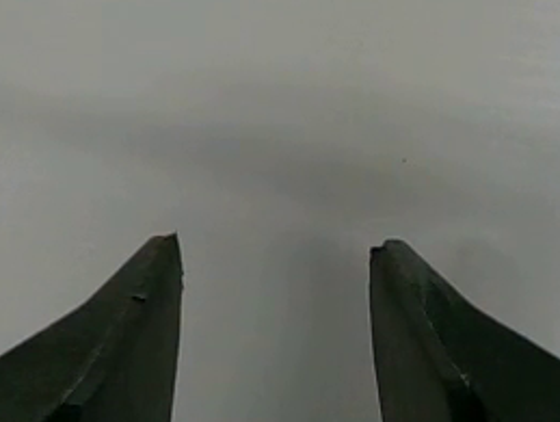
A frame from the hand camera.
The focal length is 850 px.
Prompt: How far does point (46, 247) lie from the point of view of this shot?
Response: 26.4 centimetres

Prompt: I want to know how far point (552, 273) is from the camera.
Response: 22.0 centimetres

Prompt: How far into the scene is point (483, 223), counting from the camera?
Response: 22.6 centimetres

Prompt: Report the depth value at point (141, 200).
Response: 25.6 centimetres

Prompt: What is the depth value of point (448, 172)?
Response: 23.0 centimetres

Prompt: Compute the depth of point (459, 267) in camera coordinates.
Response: 22.7 centimetres

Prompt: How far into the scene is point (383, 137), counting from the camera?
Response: 23.5 centimetres

